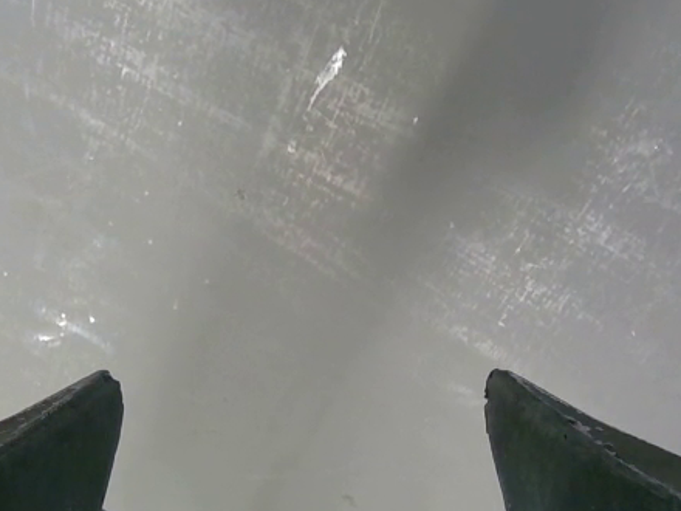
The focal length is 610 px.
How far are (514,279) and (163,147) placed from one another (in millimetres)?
161

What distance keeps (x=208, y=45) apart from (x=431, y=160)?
0.330 ft

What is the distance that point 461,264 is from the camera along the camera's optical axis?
25.2 cm

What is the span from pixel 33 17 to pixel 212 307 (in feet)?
0.489

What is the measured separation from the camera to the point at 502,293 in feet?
0.825

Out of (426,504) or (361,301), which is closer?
(361,301)

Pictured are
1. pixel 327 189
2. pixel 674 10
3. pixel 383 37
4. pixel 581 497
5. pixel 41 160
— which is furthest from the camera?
pixel 41 160

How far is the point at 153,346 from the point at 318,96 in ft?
0.508

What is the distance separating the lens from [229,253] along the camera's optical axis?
27.8 cm

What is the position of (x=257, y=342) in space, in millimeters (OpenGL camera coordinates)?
(-40, -43, -292)

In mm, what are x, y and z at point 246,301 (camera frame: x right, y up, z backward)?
(-44, -22, -285)

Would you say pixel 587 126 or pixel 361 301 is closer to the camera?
pixel 587 126

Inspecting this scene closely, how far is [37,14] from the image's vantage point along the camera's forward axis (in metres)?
0.263

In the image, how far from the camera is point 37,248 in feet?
1.007

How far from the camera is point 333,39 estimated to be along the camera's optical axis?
23.5 centimetres

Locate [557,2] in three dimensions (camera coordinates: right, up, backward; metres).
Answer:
(0.073, 0.085, -0.212)

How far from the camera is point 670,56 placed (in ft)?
0.684

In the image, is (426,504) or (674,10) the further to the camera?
(426,504)

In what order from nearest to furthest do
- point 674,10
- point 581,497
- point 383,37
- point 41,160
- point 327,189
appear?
point 581,497, point 674,10, point 383,37, point 327,189, point 41,160

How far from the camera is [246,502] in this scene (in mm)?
331

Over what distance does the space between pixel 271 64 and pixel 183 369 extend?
0.521 ft

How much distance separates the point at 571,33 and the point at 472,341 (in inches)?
4.89

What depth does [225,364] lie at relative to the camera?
301 mm
